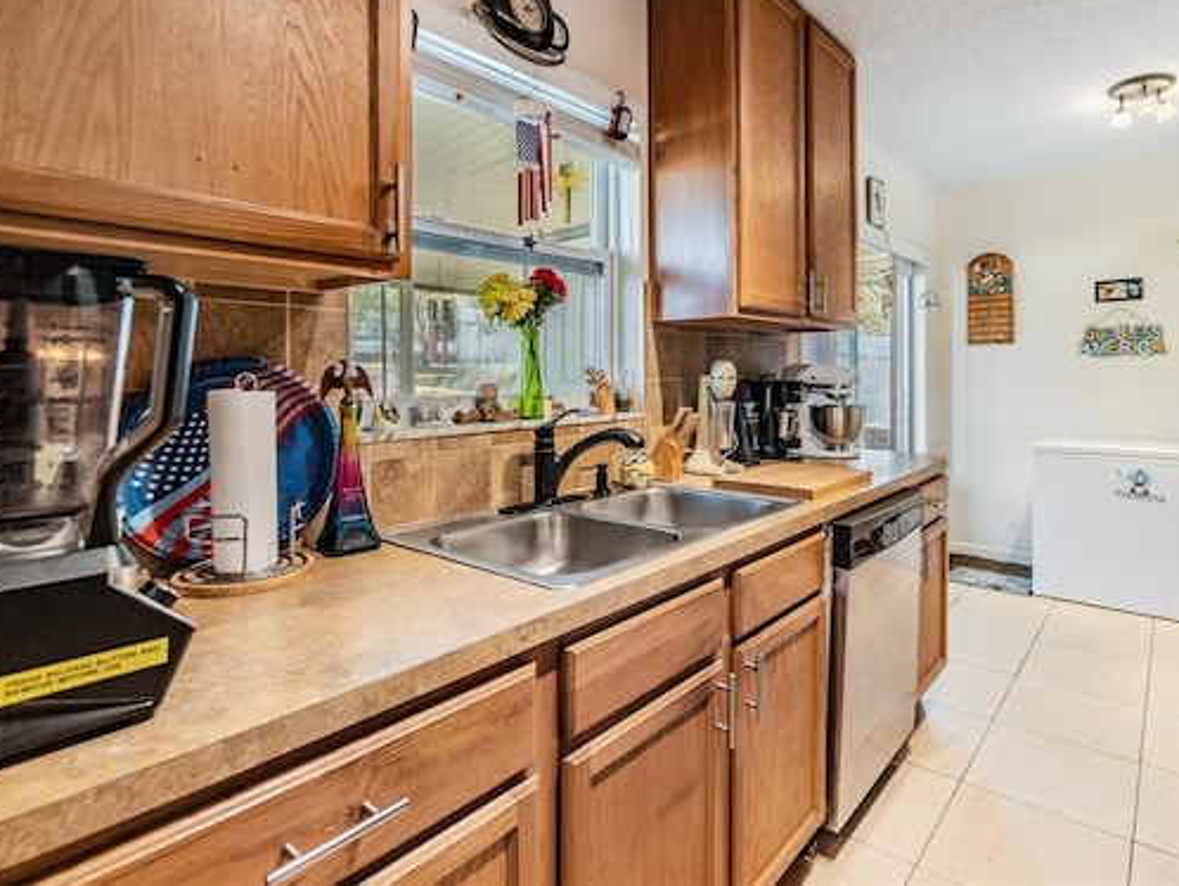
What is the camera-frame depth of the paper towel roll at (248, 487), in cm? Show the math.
Edge pixels: (240, 375), (245, 578)
Physical size across the view ≈ 30.8 cm
Apparent size = √((245 - 240)² + (578 - 375)²) = 203 px
Focal length ≈ 650 px
Distance = focal length · physical size / apparent size = 650 · 30.8 / 203 = 98.6 cm
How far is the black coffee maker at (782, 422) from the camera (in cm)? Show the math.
Edge pixels: (775, 376), (775, 458)
Physical size across the view ≈ 31.0 cm
Apparent size = 458 - 376 = 82 px
Distance = focal length · physical size / apparent size = 650 · 31.0 / 82 = 245.7 cm
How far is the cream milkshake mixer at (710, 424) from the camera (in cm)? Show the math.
Edge pixels: (716, 360), (722, 475)
Physical size across the view ≈ 36.8 cm
Apparent size = √((722 - 716)² + (475 - 360)²) = 115 px
Distance = focal length · physical size / apparent size = 650 · 36.8 / 115 = 208.0 cm
